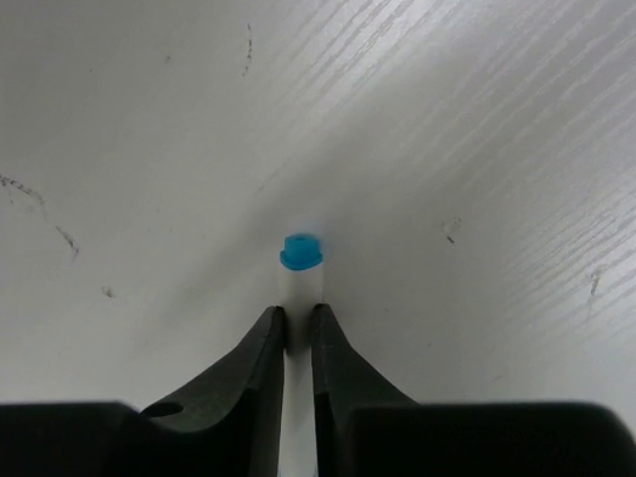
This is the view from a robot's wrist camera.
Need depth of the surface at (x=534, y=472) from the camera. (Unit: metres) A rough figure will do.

0.03

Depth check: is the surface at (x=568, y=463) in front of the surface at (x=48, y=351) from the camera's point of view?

yes

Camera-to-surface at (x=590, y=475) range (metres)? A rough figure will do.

0.03

